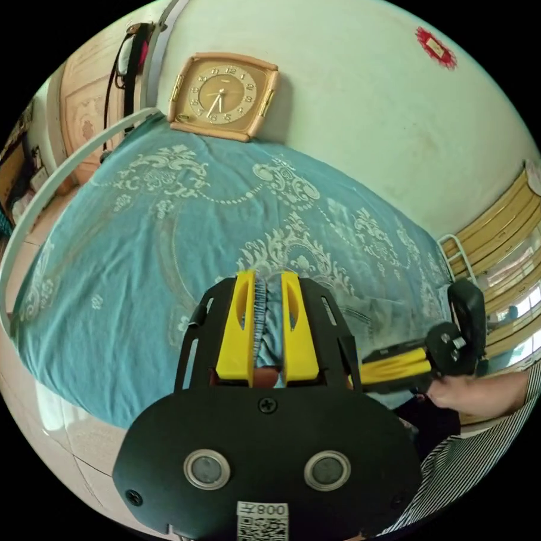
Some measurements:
Q: Distance from camera: which is greater, the point at column 167, row 305 or the point at column 378, row 177?
A: point at column 378, row 177
Q: The point at column 334, row 150 or the point at column 127, row 329: which one is nearer the camera?
A: point at column 127, row 329
Q: Give the 3D distance separating the point at column 241, row 152 and the point at column 385, row 205. Answer in mm. Roughly is fine.
A: 1066
Q: Straight-line distance, the point at column 167, row 305 to the point at column 127, row 329, in mm? Roughly is fine.
A: 101
